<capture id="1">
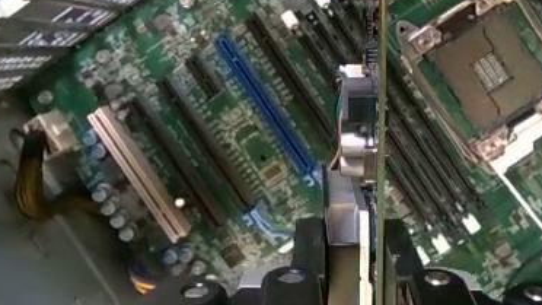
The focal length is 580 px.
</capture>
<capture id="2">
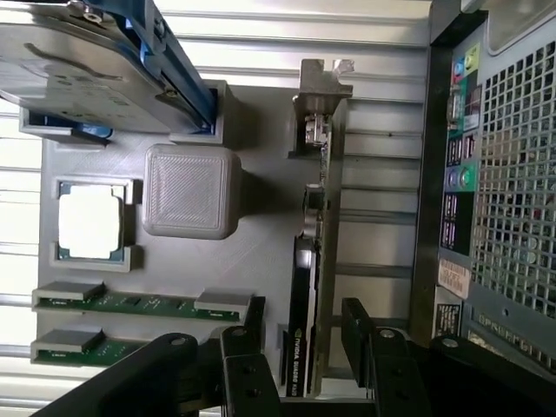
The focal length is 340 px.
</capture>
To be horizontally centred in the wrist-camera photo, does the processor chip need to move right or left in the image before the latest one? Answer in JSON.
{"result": "left"}
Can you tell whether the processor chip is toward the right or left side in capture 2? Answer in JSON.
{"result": "left"}
